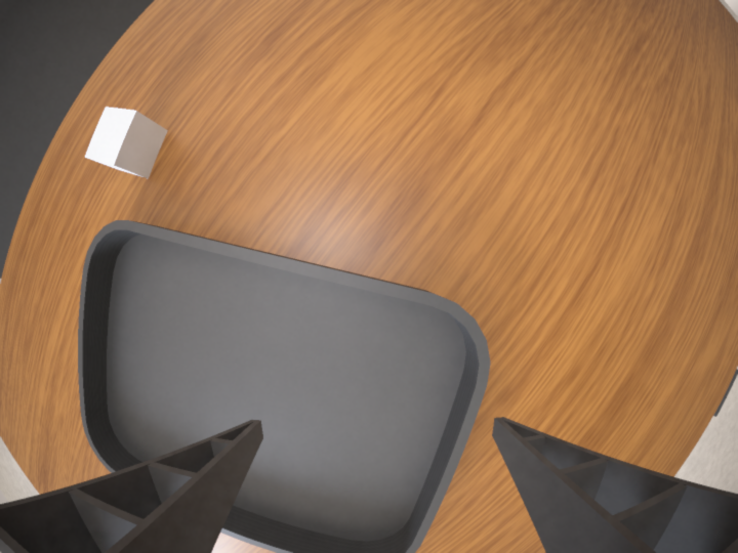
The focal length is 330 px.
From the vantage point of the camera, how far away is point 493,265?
0.187 metres

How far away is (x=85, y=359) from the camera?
0.173m

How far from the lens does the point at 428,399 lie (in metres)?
0.187

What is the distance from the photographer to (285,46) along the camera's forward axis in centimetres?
19.0

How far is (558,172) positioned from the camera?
0.184m

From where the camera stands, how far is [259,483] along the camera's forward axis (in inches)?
7.59

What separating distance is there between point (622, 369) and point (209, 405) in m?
0.297

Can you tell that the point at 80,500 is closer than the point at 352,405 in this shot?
Yes

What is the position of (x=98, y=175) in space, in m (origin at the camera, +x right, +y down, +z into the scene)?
(-0.227, -0.085, 0.199)

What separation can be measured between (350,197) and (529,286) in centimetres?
12.3

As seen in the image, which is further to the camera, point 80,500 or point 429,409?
point 429,409

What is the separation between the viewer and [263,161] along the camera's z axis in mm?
192

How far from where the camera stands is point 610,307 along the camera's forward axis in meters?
0.183

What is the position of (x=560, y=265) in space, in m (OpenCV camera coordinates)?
(0.123, -0.007, 0.185)

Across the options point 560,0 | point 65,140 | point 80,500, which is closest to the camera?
point 80,500

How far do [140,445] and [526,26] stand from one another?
45.9 cm

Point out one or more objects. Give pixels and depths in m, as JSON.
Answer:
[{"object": "cube", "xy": [126, 141], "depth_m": 0.160}, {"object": "tray", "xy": [289, 364], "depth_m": 0.190}]

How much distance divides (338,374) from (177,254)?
0.132 metres
